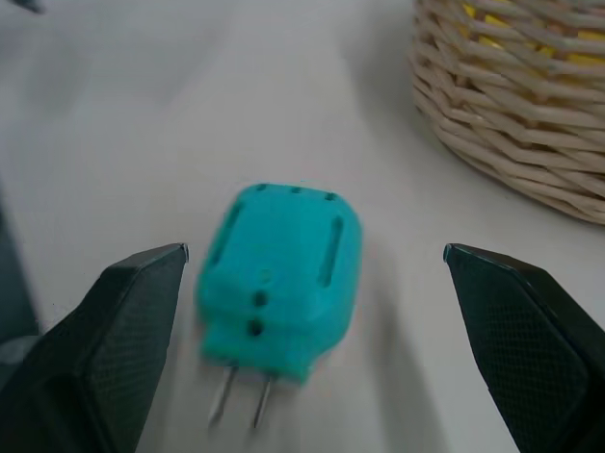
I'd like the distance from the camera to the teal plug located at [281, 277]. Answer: It's roughly 4.3 in from the lens.
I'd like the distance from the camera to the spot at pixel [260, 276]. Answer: It's roughly 4.3 in from the lens.
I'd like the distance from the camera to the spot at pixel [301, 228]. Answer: It's roughly 4.8 in from the lens.
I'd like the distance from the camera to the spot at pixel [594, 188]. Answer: It's roughly 6.0 in from the lens.
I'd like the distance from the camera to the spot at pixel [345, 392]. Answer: It's roughly 4.8 in from the lens.
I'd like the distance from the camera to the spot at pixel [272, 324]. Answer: It's roughly 4.1 in from the lens.
